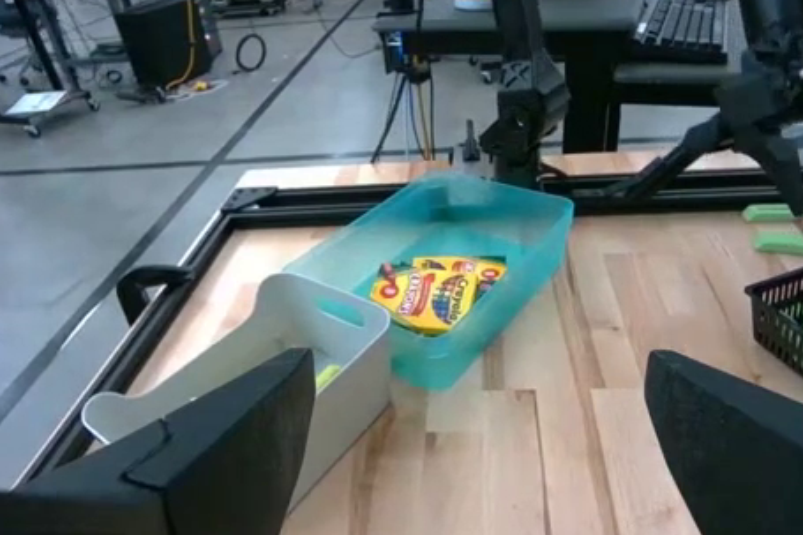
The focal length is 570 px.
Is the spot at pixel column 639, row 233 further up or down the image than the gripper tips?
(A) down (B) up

B

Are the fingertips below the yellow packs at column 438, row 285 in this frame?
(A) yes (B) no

A

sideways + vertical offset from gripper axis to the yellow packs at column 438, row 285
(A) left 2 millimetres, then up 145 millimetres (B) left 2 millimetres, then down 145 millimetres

B

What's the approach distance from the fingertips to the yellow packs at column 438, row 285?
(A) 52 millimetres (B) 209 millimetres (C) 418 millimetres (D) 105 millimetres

C

